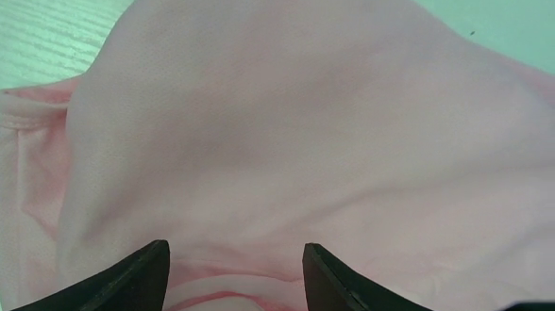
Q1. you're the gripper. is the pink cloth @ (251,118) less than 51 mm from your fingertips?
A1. nope

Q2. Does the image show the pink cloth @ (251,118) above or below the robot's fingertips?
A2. above

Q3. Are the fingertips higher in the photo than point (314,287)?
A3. yep

